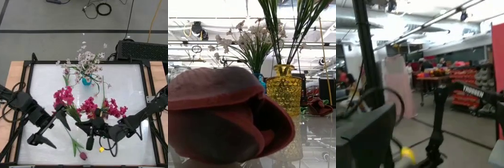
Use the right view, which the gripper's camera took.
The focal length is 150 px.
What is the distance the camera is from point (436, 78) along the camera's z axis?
3.92 metres

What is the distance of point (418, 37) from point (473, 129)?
389.5cm

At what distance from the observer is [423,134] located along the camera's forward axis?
2937 mm

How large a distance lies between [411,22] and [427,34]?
1.16 meters

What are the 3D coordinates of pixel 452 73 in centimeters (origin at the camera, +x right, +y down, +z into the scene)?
(83.0, -27.4, 373.7)

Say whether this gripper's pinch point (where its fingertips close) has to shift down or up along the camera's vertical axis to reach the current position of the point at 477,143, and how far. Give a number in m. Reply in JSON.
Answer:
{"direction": "down", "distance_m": 0.935}

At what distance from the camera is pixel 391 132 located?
0.319ft

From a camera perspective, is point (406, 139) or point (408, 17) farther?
point (408, 17)

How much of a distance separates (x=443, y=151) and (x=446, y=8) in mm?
3825

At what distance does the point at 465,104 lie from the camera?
11.951 ft

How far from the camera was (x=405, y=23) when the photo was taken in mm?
4410

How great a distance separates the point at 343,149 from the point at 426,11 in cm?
486.4

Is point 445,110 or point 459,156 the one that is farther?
point 445,110

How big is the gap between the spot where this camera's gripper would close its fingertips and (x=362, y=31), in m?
0.54

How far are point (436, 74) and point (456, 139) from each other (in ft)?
6.49

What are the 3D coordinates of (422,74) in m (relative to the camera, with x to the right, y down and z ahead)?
(0.077, -0.274, 4.595)

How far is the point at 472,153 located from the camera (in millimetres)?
2101

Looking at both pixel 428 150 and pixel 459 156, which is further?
pixel 459 156

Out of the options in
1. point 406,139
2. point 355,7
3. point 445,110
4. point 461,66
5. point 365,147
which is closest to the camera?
point 365,147

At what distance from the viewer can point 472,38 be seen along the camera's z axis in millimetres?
5353

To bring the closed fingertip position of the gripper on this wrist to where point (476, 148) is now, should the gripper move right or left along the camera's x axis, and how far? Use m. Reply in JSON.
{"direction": "right", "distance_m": 0.841}

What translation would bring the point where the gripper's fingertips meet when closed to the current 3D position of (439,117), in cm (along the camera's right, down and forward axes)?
(6.8, 13.3, 57.0)

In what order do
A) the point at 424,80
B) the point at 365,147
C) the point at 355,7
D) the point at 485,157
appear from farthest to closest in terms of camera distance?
the point at 424,80 > the point at 485,157 > the point at 355,7 > the point at 365,147

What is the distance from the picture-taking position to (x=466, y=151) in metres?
2.18

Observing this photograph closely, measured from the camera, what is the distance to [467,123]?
3140mm

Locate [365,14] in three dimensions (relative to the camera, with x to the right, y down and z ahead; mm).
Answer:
(-193, -248, 557)
